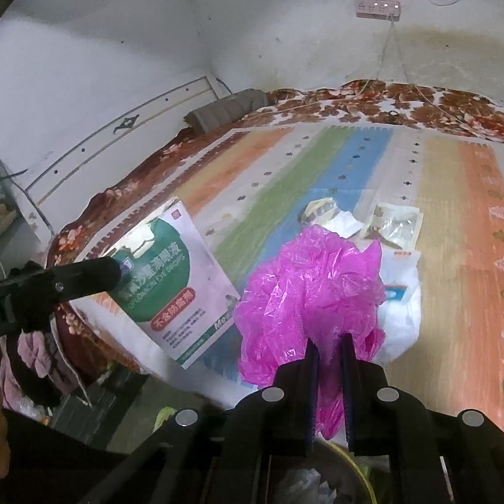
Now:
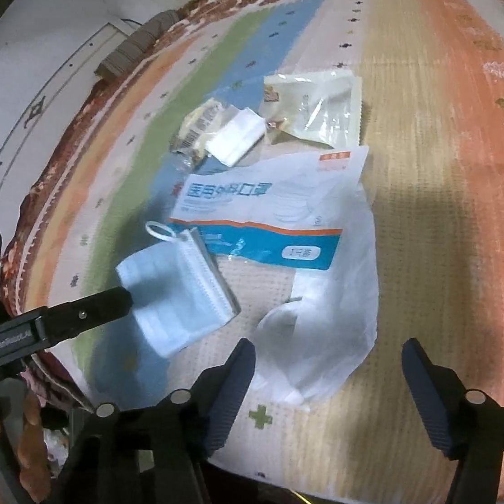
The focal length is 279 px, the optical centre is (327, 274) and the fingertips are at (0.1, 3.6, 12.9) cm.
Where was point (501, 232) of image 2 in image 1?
[483, 301]
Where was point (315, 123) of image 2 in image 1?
[396, 234]
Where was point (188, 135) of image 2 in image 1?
[310, 215]
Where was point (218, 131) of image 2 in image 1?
[330, 220]
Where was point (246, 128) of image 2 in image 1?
[347, 224]
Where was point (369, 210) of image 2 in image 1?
[418, 282]
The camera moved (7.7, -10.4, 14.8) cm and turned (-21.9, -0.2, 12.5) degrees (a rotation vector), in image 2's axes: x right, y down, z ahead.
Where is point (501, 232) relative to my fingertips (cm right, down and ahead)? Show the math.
Match in image 1: (483, 301)
Lens distortion: too large to triangulate
Estimated depth ≈ 16.1 cm
Right of the camera ≈ 11.9 cm
Down from the camera ≈ -2.9 cm
From the fingertips = (right, down, depth) - fingertips = (11.9, -2.9, 16.1) - (0.1, 3.6, 12.9) = (11.8, -6.5, 3.2) cm
If I closed now, would that point be between the fingertips? no
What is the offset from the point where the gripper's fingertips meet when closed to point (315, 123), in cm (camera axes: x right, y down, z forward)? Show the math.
Match in image 1: (396, 234)
Lens distortion: large, but it has little effect on this depth
With the camera's turn undone = (396, 234) rotated by (21.9, 0.2, -12.5) degrees = (383, 96)
Parallax in x = 383 - 315 = 68 px
Pixels from centre = 383 - 327 = 56 px
Depth = (focal length * move right - pixels from centre * move ahead) / parallax = (279 * 7.7 - 56 * 14.8) / 68 = (2148.3 - 828.8) / 68 = 1319.5 / 68 = 19.4 cm
Right of the camera ≈ -0.9 cm
Down from the camera ≈ -11.7 cm
From the fingertips = (right, down, depth) - fingertips = (-0.9, -11.7, 19.4) - (0.1, 3.6, 12.9) = (-1.0, -15.3, 6.5) cm
If I closed now, would that point be between the fingertips? no
